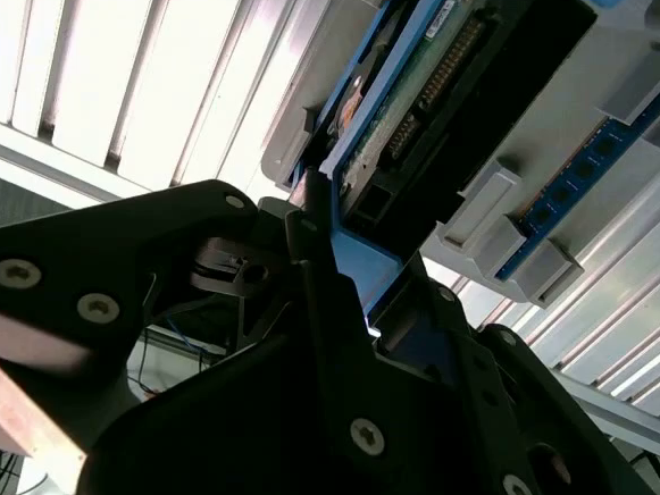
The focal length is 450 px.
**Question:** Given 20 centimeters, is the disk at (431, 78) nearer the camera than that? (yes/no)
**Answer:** yes

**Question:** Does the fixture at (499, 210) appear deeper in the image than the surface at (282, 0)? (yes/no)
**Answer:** yes

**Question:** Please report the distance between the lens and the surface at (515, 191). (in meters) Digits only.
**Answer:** 0.261

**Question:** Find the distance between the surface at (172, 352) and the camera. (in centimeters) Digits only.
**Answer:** 127.6

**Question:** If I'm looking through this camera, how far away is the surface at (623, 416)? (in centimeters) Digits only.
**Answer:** 38.8

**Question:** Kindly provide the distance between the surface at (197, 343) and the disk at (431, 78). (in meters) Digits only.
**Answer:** 1.094

